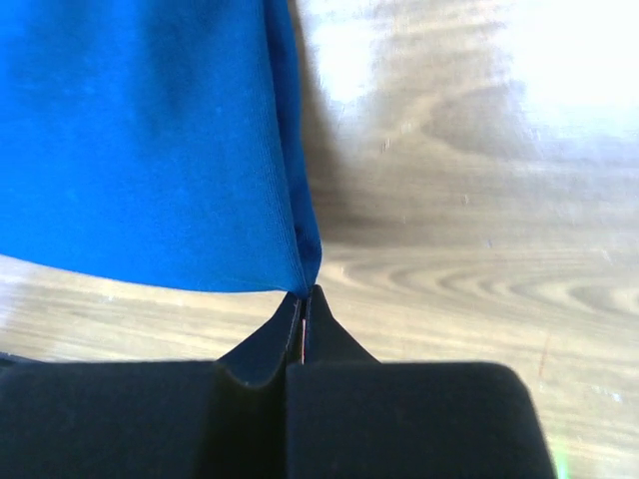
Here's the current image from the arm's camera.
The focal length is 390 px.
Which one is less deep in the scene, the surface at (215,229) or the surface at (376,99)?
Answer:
The surface at (376,99)
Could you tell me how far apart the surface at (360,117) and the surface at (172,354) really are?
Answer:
Around 241 millimeters
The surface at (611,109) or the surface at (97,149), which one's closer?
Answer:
The surface at (611,109)
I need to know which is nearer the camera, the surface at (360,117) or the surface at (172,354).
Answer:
The surface at (360,117)
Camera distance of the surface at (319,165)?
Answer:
Around 138 millimeters
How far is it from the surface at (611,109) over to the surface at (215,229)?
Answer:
Around 138 millimeters
